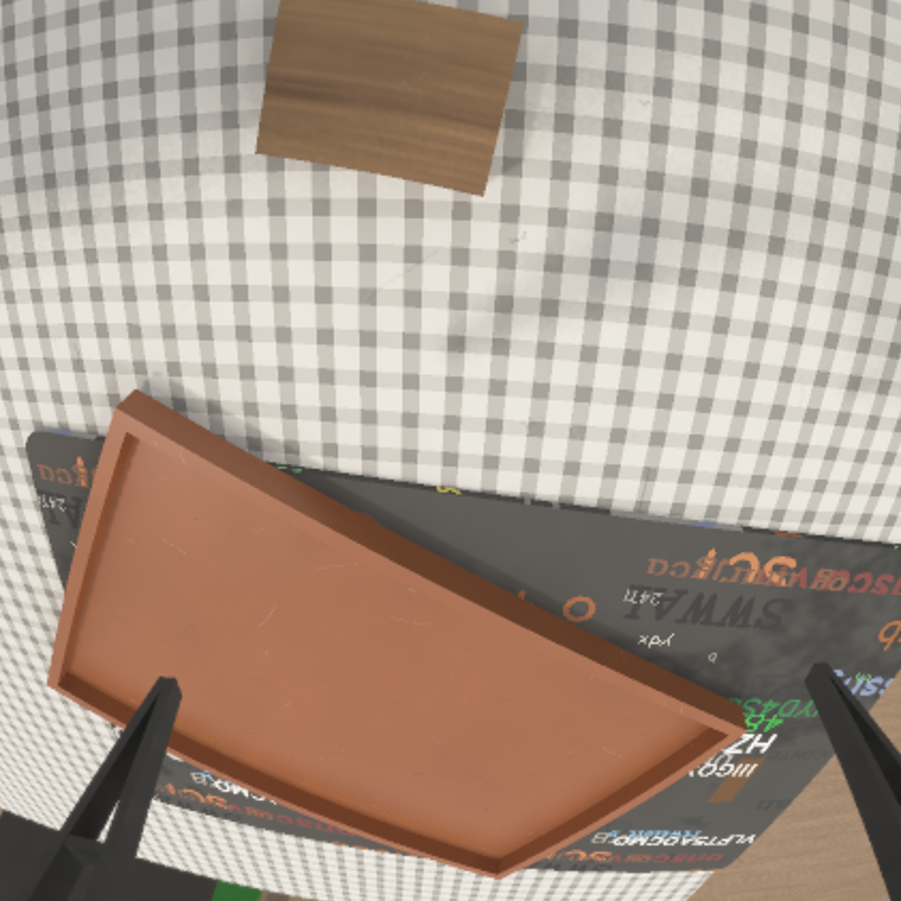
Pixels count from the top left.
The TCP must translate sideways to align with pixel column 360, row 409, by 2.9 cm to the left.
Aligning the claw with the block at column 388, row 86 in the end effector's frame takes 2.1 cm to the left and 8.0 cm up.
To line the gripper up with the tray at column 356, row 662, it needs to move 3.3 cm to the left.
